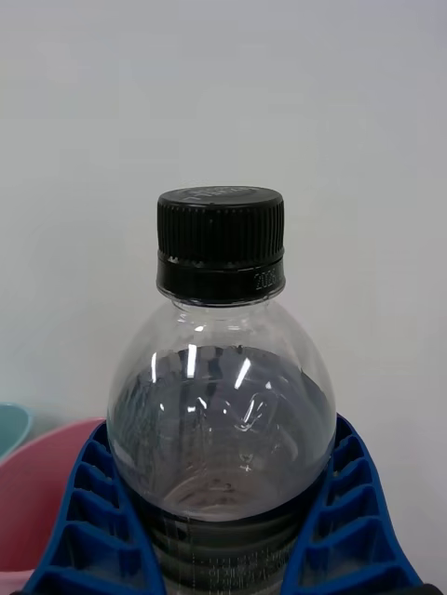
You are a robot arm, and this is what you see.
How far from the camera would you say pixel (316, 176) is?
roughly 26.5 centimeters
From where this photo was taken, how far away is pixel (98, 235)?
roughly 34.2 centimeters
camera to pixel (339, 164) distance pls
roughly 25.8 centimeters
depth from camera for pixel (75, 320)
roughly 38.2 centimeters
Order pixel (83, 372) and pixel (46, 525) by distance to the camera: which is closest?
pixel (46, 525)
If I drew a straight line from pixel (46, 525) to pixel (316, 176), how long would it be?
roughly 38.8 centimeters
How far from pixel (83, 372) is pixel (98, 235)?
roughly 15.6 centimeters
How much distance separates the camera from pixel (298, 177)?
roughly 26.9 centimeters
